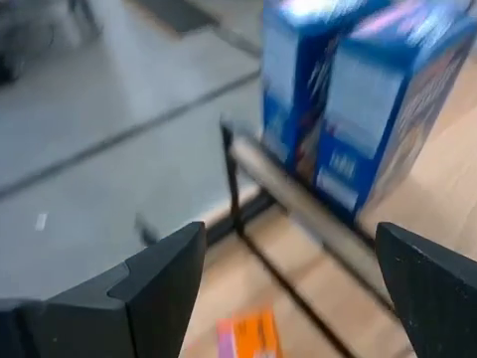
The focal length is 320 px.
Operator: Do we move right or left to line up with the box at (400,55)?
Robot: right
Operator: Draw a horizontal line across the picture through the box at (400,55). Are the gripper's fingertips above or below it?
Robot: below
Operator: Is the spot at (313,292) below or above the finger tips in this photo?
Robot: below
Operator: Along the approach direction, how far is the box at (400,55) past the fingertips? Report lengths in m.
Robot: roughly 0.050 m
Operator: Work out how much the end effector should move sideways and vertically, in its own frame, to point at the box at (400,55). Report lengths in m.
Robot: right by 0.047 m, then up by 0.059 m
